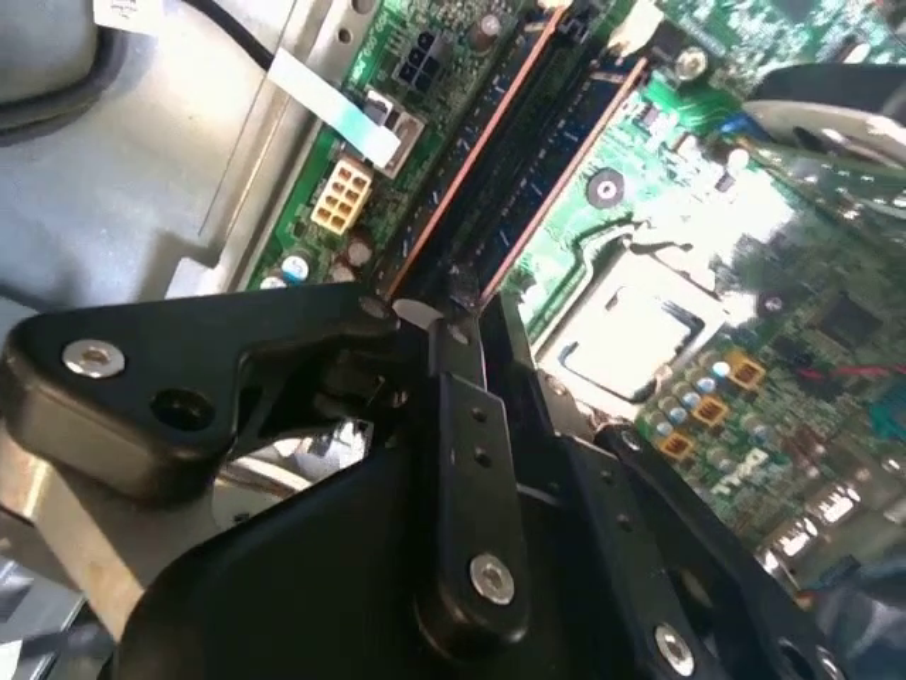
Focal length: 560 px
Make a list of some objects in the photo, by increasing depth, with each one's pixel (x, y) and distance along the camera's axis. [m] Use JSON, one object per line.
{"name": "black cable", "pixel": [33, 116], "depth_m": 0.155}
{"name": "red wire", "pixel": [876, 370], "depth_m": 0.207}
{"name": "green computer motherboard", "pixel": [789, 421], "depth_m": 0.216}

